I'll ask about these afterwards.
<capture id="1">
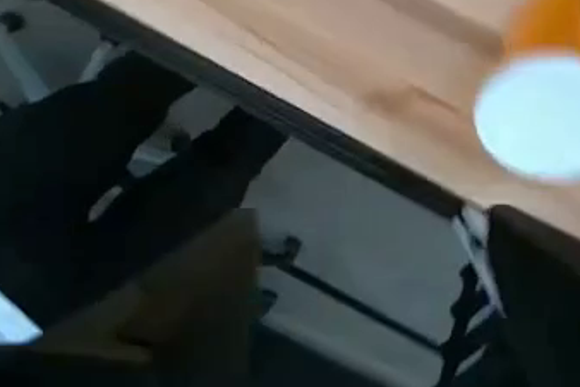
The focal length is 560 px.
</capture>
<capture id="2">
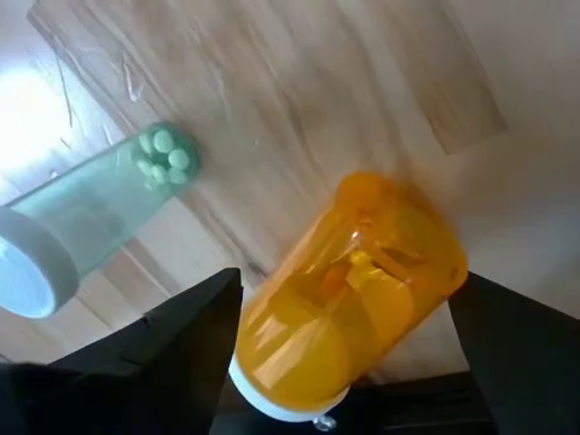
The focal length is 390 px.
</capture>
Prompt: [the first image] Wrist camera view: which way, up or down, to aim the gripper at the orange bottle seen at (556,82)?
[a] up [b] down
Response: a

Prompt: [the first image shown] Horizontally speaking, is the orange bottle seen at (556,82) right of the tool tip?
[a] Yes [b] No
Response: a

